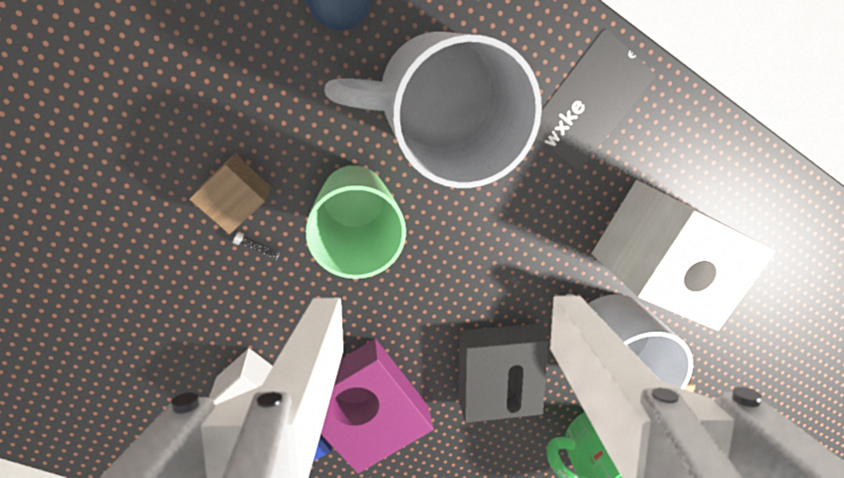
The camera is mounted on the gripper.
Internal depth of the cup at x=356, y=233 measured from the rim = 0.069 m
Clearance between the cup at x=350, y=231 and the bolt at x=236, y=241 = 0.046 m
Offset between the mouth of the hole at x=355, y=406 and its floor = 0.028 m
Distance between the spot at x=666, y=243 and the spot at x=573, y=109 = 0.115 m
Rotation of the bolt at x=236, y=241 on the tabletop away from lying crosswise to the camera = 31°
